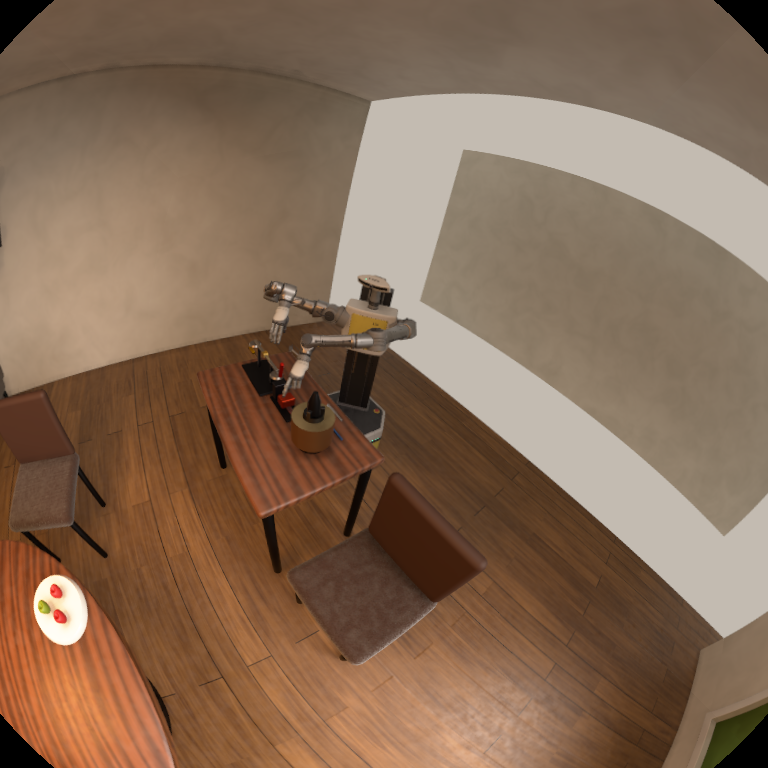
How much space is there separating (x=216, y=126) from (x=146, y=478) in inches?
117.64

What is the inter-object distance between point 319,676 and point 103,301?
3410 mm

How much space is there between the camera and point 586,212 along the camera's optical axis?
2978mm

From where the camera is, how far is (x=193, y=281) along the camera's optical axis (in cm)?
257.2

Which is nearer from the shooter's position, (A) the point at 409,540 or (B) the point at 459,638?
(A) the point at 409,540

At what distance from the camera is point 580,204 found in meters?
2.998

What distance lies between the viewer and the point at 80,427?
165.1cm

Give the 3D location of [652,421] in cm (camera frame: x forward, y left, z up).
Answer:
(294.3, -358.8, -50.1)

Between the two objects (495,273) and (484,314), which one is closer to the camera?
(495,273)

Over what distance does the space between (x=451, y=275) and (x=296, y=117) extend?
3.579 metres

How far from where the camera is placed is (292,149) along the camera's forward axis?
236.2 cm

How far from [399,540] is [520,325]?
158.65 inches

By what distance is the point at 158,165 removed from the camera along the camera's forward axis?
165.1cm

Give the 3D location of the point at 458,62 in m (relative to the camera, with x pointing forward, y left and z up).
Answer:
(1.178, -0.499, 2.155)

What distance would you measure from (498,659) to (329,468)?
5.067 feet

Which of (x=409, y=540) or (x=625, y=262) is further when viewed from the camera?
(x=625, y=262)

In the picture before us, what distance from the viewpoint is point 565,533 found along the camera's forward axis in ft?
6.597

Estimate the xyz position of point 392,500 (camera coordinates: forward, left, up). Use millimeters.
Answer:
(1067, -31, -429)

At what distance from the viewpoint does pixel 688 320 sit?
7.631 ft

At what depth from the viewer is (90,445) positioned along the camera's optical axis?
1582 mm

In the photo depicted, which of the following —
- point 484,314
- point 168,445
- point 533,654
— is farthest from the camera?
point 484,314

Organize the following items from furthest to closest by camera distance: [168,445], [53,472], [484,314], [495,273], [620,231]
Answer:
[484,314] → [495,273] → [620,231] → [168,445] → [53,472]

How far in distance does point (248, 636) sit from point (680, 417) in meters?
4.869
